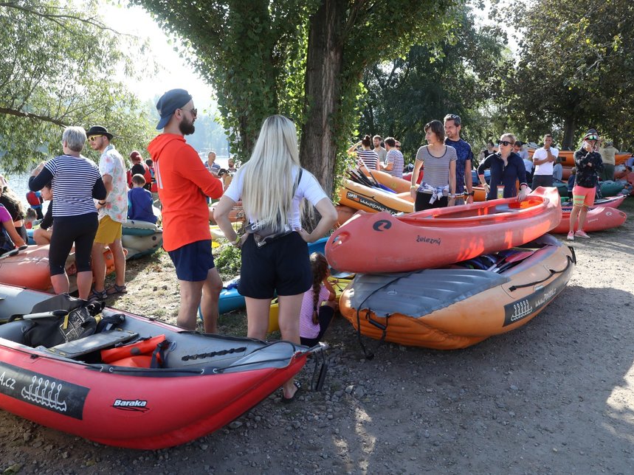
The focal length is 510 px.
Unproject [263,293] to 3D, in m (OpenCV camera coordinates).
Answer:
(-0.33, 0.34, 3.15)

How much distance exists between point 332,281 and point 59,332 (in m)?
2.62

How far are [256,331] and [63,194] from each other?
7.93 feet

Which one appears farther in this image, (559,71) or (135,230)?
(559,71)

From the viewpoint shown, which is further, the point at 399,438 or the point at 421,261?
the point at 421,261

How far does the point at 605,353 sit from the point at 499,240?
1.27m

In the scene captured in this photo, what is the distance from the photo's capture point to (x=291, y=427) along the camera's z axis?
3.24 metres

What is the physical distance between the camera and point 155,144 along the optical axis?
11.3 ft

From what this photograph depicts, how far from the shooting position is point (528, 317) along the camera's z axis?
14.0ft

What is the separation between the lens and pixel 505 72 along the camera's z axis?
66.1ft

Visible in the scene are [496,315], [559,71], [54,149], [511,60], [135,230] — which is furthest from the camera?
[511,60]

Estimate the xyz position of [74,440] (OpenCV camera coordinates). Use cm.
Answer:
(-146, 122, 306)

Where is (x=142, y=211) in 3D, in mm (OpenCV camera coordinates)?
(-2495, -374, 7249)

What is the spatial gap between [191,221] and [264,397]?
1.34m

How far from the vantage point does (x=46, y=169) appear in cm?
433

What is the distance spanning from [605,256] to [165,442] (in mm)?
6791

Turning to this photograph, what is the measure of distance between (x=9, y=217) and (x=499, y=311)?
15.9ft

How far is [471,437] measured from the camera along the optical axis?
314cm

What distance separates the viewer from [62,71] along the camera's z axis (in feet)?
37.8

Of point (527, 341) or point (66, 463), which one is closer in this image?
point (66, 463)

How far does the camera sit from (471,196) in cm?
616

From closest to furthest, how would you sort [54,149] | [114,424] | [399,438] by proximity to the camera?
[114,424]
[399,438]
[54,149]

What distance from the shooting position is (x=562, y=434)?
3.15 m
